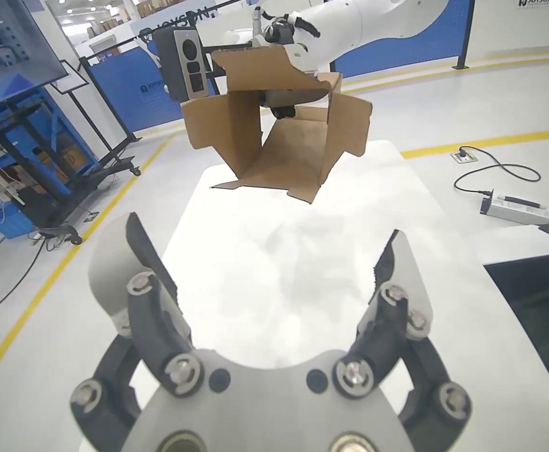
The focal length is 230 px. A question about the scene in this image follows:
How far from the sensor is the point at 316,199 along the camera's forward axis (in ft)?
1.791

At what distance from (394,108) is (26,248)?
367.1 centimetres

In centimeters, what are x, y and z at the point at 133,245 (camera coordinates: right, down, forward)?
(-5.7, 0.8, 9.0)

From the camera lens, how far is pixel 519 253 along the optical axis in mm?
572

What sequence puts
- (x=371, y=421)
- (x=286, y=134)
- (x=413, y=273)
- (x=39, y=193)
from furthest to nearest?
(x=39, y=193) > (x=286, y=134) > (x=413, y=273) > (x=371, y=421)

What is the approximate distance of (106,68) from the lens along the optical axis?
266.3cm

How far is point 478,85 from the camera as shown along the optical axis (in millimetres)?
2084

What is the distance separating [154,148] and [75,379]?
2.694 metres

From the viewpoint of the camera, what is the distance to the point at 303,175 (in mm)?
236

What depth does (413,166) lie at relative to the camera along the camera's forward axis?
1.498 metres

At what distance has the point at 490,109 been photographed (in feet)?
5.713

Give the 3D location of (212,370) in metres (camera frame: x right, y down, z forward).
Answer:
(-0.017, 0.039, 0.060)

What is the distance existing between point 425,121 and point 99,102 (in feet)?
12.483

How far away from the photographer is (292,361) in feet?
1.016

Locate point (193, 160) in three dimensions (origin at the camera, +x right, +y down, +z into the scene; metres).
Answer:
(-0.846, -0.686, 2.343)

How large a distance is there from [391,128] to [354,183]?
1706 mm

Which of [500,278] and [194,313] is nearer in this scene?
[194,313]

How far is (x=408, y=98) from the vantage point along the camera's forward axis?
7.241 ft

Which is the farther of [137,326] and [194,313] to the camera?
[194,313]

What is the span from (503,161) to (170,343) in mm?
1944

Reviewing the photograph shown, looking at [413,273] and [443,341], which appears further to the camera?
[443,341]

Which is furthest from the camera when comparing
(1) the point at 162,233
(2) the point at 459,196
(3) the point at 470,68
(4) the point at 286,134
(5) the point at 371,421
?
(3) the point at 470,68

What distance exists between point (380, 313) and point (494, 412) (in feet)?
1.008
